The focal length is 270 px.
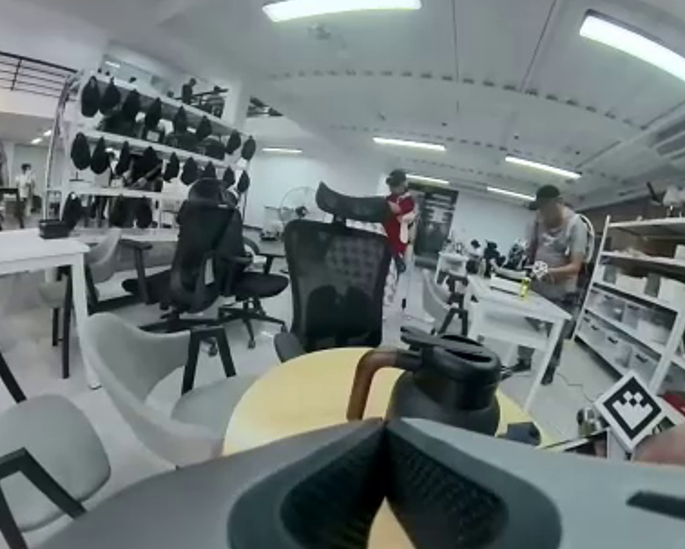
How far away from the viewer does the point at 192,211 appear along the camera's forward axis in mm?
1489

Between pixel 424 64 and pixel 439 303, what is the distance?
8.840 feet

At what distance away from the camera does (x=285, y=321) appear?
2.642 meters

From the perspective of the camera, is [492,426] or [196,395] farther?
[196,395]

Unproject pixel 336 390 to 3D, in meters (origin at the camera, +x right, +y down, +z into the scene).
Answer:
(-0.016, 0.230, 0.518)

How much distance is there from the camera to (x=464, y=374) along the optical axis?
0.815 feet

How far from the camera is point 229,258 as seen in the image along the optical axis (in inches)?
75.60

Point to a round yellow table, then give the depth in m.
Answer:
(283, 399), 0.468 m

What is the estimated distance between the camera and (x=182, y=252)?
5.047 feet

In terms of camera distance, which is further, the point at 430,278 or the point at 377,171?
the point at 377,171

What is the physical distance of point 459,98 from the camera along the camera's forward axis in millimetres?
3030

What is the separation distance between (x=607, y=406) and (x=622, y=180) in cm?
584.4

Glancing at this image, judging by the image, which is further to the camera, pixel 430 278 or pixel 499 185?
pixel 499 185

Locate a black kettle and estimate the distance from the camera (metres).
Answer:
(441, 385), 0.260 metres

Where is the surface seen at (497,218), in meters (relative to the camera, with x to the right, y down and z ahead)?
(3.000, -1.140, 4.772)

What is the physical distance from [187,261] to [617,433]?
1888 mm

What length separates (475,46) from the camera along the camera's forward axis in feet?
6.413

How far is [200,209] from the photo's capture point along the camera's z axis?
1.527m

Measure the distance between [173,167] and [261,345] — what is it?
1.826 metres

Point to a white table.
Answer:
(26,254)
